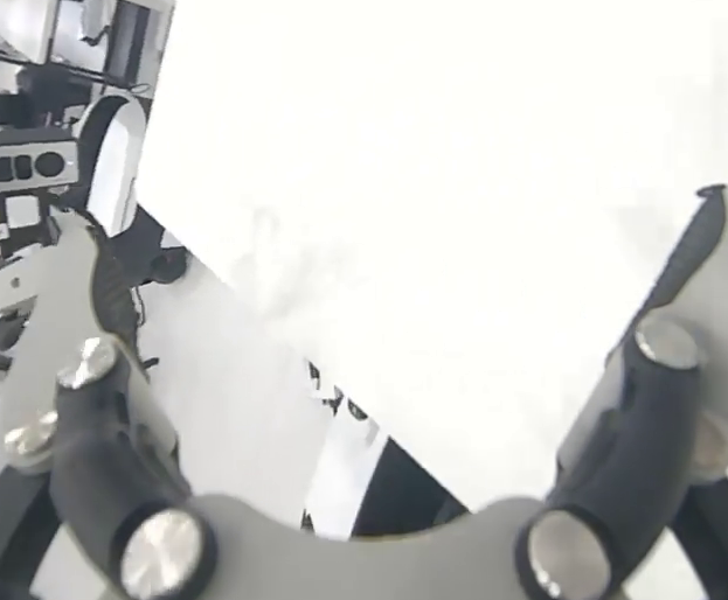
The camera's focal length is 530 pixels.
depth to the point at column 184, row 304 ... 2.22 metres
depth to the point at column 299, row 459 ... 1.70 metres
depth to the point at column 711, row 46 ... 0.21 metres
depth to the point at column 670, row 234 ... 0.23 metres
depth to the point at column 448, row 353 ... 0.34 metres
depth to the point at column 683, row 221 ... 0.23 metres
